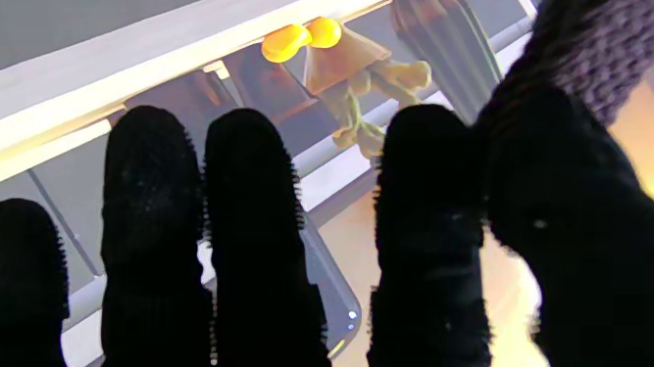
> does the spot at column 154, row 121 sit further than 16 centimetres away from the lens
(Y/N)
N
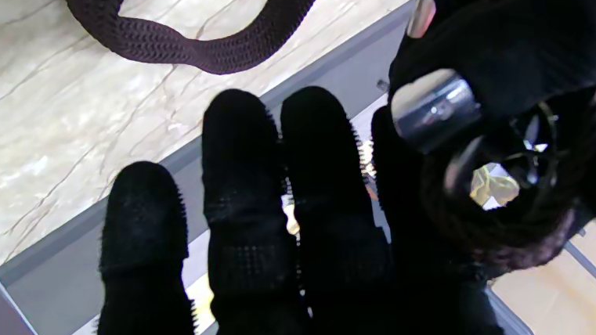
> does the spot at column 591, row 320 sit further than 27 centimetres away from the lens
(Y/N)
Y
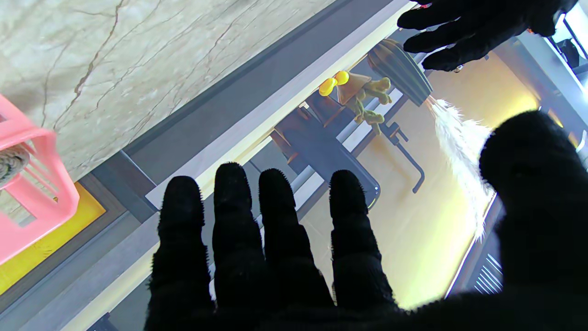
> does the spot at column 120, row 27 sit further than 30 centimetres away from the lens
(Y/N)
N
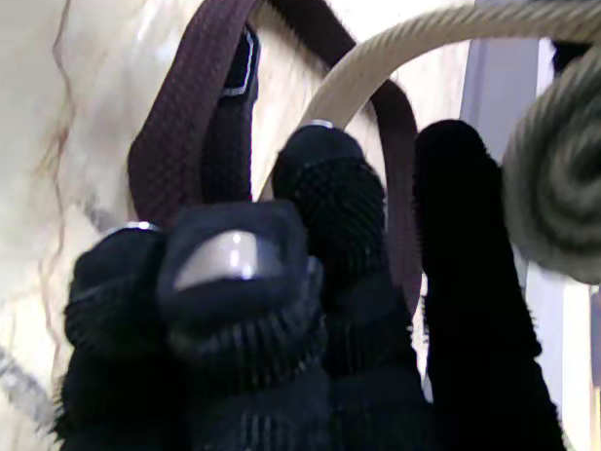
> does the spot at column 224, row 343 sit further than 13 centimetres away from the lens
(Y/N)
N
